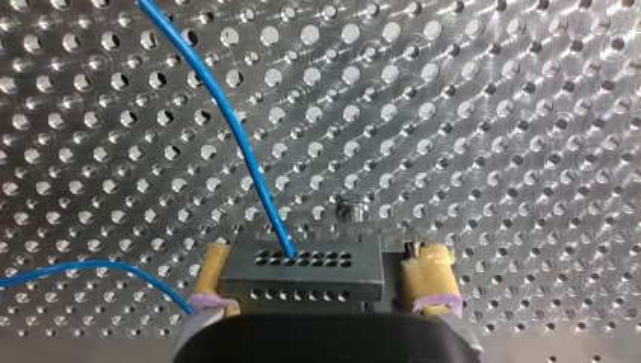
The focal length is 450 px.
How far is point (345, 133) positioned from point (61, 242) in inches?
7.56

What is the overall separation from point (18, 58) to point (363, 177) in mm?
192

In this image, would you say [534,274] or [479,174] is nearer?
[479,174]

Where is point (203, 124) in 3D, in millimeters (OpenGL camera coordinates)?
(-65, 38, -248)

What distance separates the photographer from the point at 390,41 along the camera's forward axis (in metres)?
0.227

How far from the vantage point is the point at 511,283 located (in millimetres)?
290

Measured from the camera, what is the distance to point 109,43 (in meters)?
0.231

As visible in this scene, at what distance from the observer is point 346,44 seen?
22.8cm

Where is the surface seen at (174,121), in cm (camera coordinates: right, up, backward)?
(-8.0, 3.9, -24.8)

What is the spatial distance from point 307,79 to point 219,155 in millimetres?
66

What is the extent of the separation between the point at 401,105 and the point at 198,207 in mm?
132

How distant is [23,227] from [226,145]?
0.141m

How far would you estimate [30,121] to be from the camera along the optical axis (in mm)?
250

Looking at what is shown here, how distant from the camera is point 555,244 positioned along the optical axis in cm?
27.6

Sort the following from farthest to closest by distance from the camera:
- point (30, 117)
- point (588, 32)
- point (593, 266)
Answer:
point (593, 266), point (30, 117), point (588, 32)

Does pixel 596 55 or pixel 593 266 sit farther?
pixel 593 266

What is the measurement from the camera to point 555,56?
228mm

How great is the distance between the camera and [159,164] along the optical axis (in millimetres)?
259

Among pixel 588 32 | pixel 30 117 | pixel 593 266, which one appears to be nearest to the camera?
pixel 588 32

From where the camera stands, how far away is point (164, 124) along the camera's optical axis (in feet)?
0.817

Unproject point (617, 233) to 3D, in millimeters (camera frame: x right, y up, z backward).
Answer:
(176, -23, -272)

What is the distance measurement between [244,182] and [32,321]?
192 mm

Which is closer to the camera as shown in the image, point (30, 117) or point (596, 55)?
point (596, 55)
